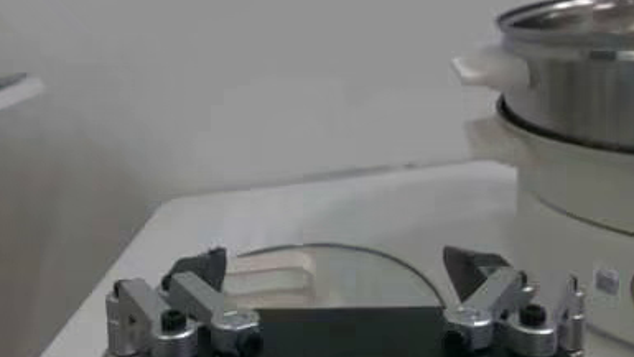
Q1. Jaw opening for the whitish handle at pixel [491, 69], in meters?
A1. 0.052 meters

